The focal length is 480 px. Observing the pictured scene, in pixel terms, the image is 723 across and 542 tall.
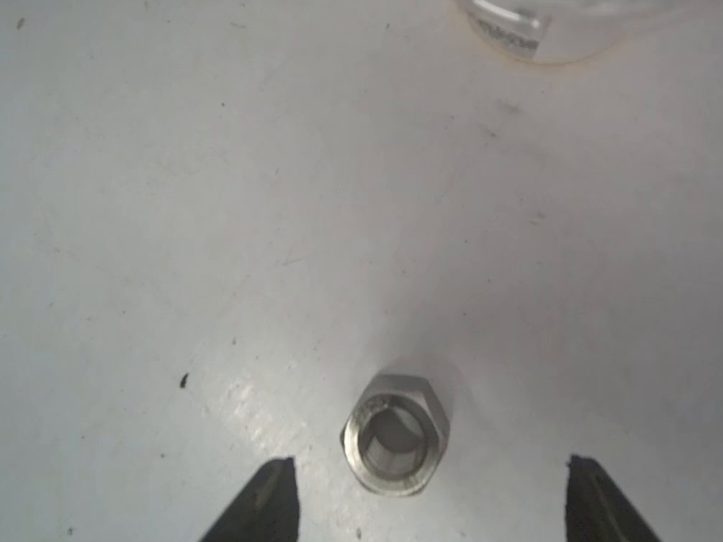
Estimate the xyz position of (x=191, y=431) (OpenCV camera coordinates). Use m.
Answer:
(-0.045, 0.040, 0.148)

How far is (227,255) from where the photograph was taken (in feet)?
0.462

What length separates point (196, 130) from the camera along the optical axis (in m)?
0.140

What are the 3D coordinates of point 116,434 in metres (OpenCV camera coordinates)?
(-0.066, 0.041, 0.154)

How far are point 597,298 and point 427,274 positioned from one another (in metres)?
0.043

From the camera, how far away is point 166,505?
0.151 meters

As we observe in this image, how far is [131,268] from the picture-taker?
149 millimetres

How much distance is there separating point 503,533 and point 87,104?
158 millimetres

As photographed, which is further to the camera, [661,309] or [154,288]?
[154,288]

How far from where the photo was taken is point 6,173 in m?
0.157

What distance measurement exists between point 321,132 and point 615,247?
82 millimetres

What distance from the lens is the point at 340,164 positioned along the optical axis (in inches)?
5.12

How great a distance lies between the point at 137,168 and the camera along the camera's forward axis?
0.146 m

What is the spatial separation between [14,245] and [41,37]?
0.187 ft

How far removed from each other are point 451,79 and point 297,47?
0.043m

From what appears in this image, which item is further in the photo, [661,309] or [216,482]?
[216,482]

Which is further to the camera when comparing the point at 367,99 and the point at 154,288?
the point at 154,288

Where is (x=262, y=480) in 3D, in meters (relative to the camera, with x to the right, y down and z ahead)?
(-0.016, 0.034, 0.095)

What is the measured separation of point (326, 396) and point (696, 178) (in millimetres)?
108

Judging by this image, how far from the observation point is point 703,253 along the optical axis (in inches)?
4.23

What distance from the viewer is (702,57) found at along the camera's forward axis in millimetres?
103
